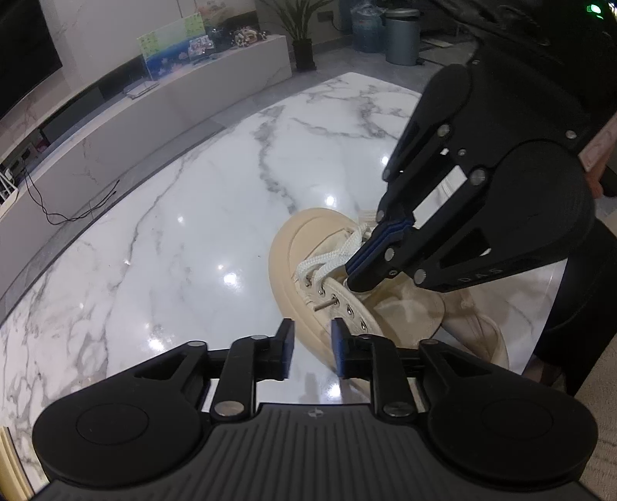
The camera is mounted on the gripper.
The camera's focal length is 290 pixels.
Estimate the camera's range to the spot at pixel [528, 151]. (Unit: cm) 7.8 centimeters.
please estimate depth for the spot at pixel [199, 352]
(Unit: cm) 9.1 centimeters.
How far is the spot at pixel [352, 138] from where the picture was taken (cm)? 42.5 centimeters.
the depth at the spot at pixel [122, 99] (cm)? 112.4 centimeters.
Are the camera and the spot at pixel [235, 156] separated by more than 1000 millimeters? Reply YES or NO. NO.
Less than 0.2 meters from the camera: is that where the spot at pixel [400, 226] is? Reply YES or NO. YES.
